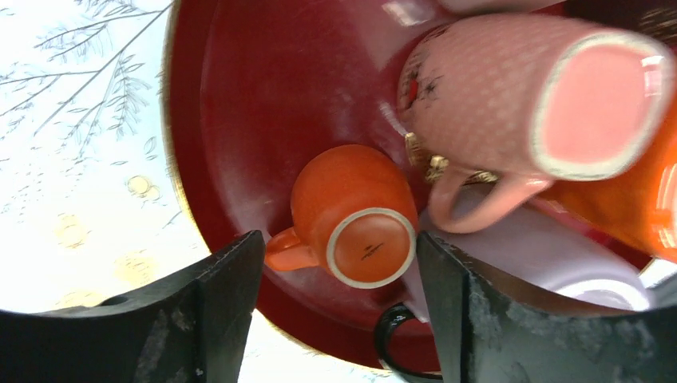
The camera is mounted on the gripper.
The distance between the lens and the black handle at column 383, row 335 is 20.7 centimeters.
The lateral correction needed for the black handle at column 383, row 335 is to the right.
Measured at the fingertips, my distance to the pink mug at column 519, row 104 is 8.5 centimeters.
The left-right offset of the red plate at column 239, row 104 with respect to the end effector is 4.9 centimeters to the left.
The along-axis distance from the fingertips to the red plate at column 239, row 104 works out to 6.0 centimeters.
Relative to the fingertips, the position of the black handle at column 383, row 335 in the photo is lower.
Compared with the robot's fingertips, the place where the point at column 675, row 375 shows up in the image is lower.
